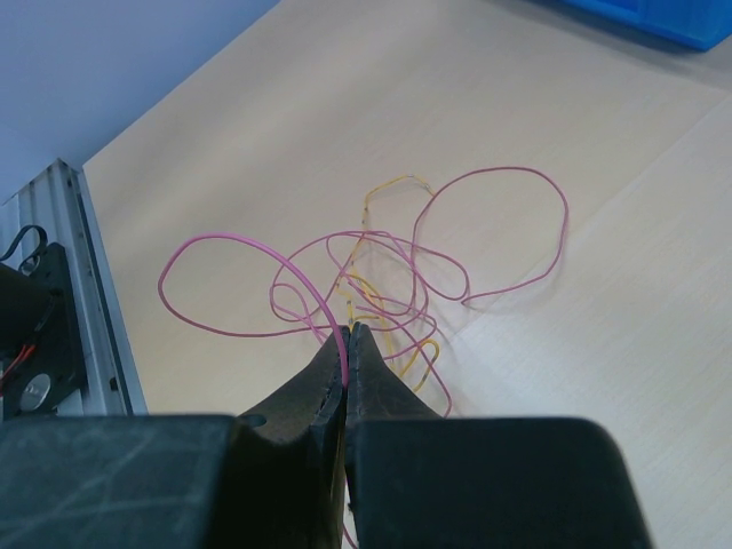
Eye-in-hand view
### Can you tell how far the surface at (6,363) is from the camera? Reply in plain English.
Seen from the camera, the surface at (6,363) lies at a depth of 14.7 inches.

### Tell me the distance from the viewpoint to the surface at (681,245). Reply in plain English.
From the viewpoint of this photo, the surface at (681,245) is 8.3 inches away.

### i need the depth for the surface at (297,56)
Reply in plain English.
The camera is separated from the surface at (297,56) by 18.3 inches.

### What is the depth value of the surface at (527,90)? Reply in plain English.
The surface at (527,90) is at a depth of 12.0 inches.

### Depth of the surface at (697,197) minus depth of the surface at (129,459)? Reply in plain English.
The surface at (697,197) sits deeper in the scene than the surface at (129,459), by 7.4 inches.

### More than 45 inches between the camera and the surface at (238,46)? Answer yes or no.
No.

